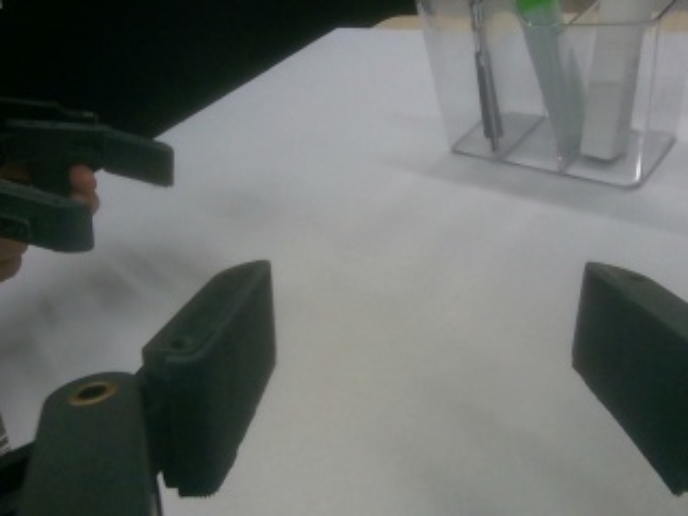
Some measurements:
Seen from the camera, which is farther off, the spot at (x=332, y=308) or the spot at (x=547, y=284)? Reply in plain English. I'd go with the spot at (x=332, y=308).
Would you say the spot at (x=252, y=308) or the spot at (x=502, y=67) is farther from the camera? Reply in plain English. The spot at (x=502, y=67) is further away.
Tell me the distance from the viewpoint to the spot at (x=648, y=61). Measure in metres. Reply in plain English. 0.192 m.
Who's closer to the camera, the spot at (x=491, y=385) or the spot at (x=618, y=366)? Reply in plain English. Should be the spot at (x=618, y=366).
How long would a straight line from the spot at (x=648, y=61) to the spot at (x=491, y=385) be in metres? Reply in plain English. It comes to 0.156 m.
